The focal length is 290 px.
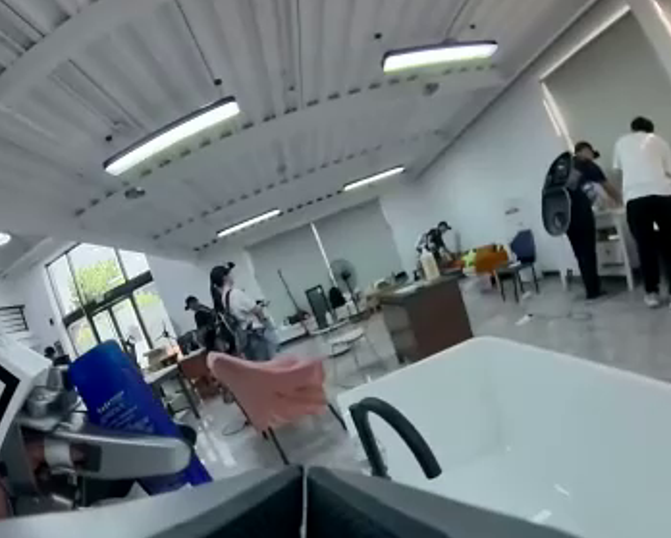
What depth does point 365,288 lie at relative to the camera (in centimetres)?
502.8

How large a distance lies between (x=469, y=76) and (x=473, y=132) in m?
1.482

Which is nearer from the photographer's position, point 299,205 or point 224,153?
point 224,153

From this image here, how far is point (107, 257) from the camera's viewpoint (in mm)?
4026

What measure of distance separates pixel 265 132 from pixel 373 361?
2818 mm

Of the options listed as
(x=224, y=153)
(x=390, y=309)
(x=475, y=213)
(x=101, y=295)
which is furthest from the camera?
(x=475, y=213)

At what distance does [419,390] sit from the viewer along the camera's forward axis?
3.736 ft

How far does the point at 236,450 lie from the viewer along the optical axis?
207.5 cm

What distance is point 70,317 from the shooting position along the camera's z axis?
148.03 inches

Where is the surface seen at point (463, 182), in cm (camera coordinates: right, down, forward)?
(239.9, -167.5, 531.3)

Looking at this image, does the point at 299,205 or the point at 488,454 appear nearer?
the point at 488,454

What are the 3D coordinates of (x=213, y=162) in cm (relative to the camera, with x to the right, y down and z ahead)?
(-132.1, -120.6, 303.1)

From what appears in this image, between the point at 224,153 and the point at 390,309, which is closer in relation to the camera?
the point at 390,309

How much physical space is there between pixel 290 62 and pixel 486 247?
4.438 metres

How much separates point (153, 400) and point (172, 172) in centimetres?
342.9

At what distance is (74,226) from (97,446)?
3882mm

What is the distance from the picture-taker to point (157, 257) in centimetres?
417.1

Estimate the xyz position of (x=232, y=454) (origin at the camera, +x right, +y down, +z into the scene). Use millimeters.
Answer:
(-865, 1539, 2024)

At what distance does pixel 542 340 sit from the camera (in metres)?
2.127

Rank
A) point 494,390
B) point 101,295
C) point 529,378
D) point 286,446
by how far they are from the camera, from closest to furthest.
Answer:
point 529,378 < point 494,390 < point 286,446 < point 101,295

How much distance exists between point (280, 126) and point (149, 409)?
3394mm

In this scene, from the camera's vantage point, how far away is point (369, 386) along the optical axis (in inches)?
45.85

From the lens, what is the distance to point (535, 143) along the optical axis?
11.727ft
